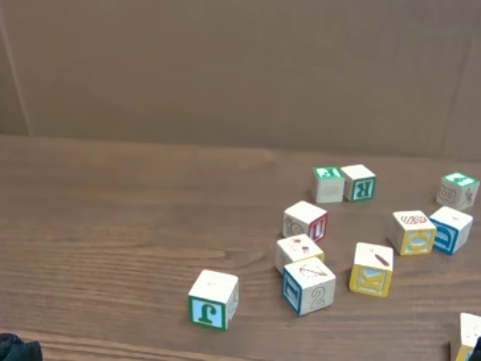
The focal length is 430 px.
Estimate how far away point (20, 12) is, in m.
0.628
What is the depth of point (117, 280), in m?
0.373
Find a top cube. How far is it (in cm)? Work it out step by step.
Location: (457, 189)
Endpoints: (441, 185), (476, 196)
Span in pixels = √((476 − 441)² + (196 − 185)²) = 37 px
Physical span ≈ 3.9 cm
Depth = focal length × physical span ÷ span in pixels = 430 × 3.9 ÷ 37 = 45.3 cm
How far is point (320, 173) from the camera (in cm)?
48.4
